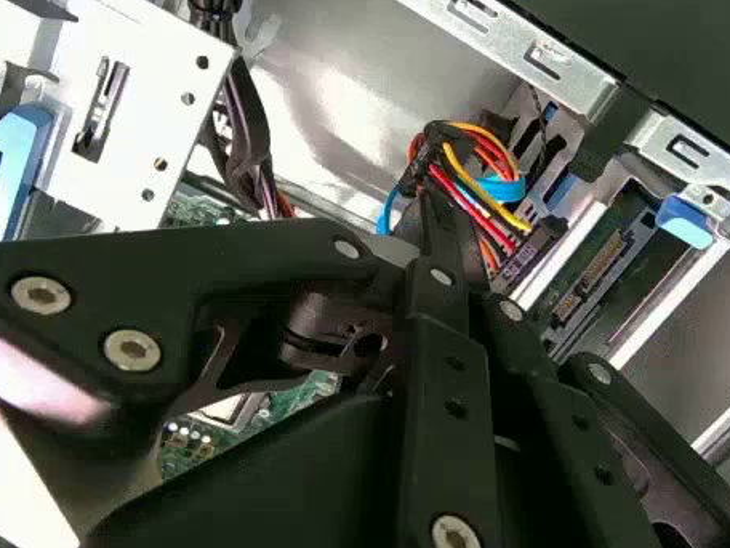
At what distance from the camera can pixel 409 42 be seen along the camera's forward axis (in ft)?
1.039

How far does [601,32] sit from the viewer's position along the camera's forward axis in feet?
0.495

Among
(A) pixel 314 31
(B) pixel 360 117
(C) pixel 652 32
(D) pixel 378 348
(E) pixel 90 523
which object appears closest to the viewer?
(E) pixel 90 523

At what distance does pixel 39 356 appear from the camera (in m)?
0.068

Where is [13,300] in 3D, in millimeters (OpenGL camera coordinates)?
(-39, -3, -72)

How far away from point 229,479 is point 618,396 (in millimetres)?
79

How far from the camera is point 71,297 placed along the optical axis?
77 millimetres

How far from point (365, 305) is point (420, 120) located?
23.4 cm

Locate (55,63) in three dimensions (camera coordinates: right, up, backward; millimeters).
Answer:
(-81, 55, -168)

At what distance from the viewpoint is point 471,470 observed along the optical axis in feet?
0.249

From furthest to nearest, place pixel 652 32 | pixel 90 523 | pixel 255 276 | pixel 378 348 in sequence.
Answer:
pixel 652 32 > pixel 378 348 > pixel 255 276 > pixel 90 523

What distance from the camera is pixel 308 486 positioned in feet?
0.241

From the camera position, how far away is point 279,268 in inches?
4.01

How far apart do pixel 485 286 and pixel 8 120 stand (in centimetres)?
13.0

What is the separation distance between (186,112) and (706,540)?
0.152 metres

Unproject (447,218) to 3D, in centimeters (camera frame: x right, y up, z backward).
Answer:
(2.1, 1.4, -16.0)

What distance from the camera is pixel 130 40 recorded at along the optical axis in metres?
0.165

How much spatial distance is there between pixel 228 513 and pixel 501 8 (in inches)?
5.20

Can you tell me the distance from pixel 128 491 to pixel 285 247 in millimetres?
48

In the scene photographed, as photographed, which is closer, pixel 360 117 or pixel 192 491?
pixel 192 491

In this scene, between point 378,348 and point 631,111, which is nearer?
point 378,348

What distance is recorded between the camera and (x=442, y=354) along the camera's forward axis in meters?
0.095

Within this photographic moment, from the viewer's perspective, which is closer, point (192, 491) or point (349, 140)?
point (192, 491)
